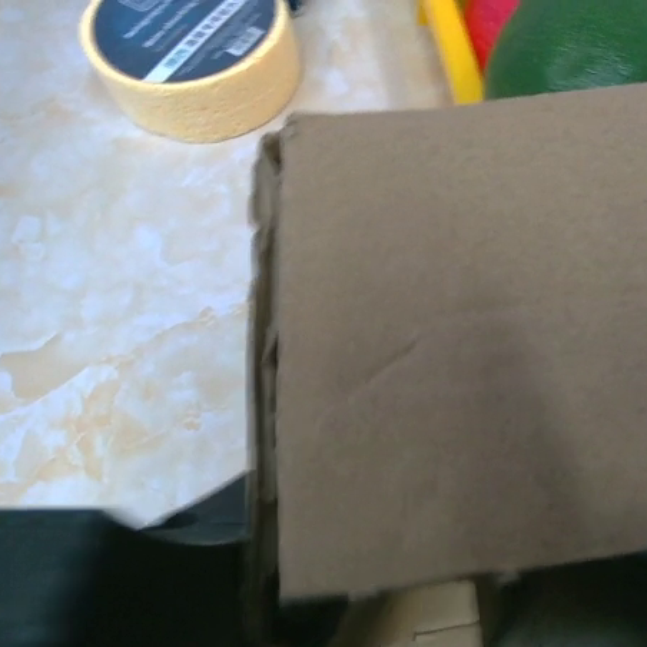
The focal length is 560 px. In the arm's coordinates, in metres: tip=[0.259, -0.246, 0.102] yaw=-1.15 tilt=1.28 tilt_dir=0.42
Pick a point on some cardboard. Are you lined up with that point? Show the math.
Cardboard: pixel (554, 318)
Spot straight below the gripper: (404, 416)
Offset right in the image: about 0.016 m
Offset up in the image: about -0.016 m (measured in the arm's xy plane; from this camera angle, the point appears above the landing spot)
Image right, in the arm's axes = (cos(yaw), sin(yaw)) = (cos(-1.15), sin(-1.15)) = (0.408, -0.913)
Image up, in the arm's axes = (-sin(yaw), cos(yaw)) = (0.913, 0.408)
Move = offset right * image right + offset up * image up = 0.016 * (0.408, -0.913) + (-0.016) * (0.913, 0.408) = (-0.008, -0.021) m
New position = tip + move = (0.259, -0.246) + (-0.008, -0.021) = (0.251, -0.267) m
Length of the move = sqrt((-0.008)^2 + (-0.021)^2) = 0.022 m
Lined up (within 0.02 m)? 0.022 >= 0.02, so no
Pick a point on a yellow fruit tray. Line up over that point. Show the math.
Yellow fruit tray: pixel (455, 50)
Spot straight below the gripper: (404, 416)
Offset right in the image: about 0.022 m
Offset up in the image: about 0.167 m
Image right, in the arm's axes = (cos(yaw), sin(yaw)) = (cos(-1.15), sin(-1.15)) = (0.408, -0.913)
Image up, in the arm's axes = (-sin(yaw), cos(yaw)) = (0.913, 0.408)
Move = offset right * image right + offset up * image up = 0.022 * (0.408, -0.913) + 0.167 * (0.913, 0.408) = (0.161, 0.048) m
New position = tip + move = (0.259, -0.246) + (0.161, 0.048) = (0.420, -0.198) m
Length of the move = sqrt(0.161^2 + 0.048^2) = 0.168 m
Already lined up (within 0.02 m)? 0.168 >= 0.02, so no
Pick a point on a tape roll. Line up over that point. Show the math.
Tape roll: pixel (185, 103)
Spot straight below the gripper: (404, 416)
Offset right in the image: about -0.108 m
Offset up in the image: about 0.174 m
Image right, in the arm's axes = (cos(yaw), sin(yaw)) = (cos(-1.15), sin(-1.15)) = (0.408, -0.913)
Image up, in the arm's axes = (-sin(yaw), cos(yaw)) = (0.913, 0.408)
Move = offset right * image right + offset up * image up = -0.108 * (0.408, -0.913) + 0.174 * (0.913, 0.408) = (0.115, 0.170) m
New position = tip + move = (0.259, -0.246) + (0.115, 0.170) = (0.374, -0.076) m
Length of the move = sqrt(0.115^2 + 0.170^2) = 0.205 m
Already lined up (within 0.02 m)? 0.205 >= 0.02, so no
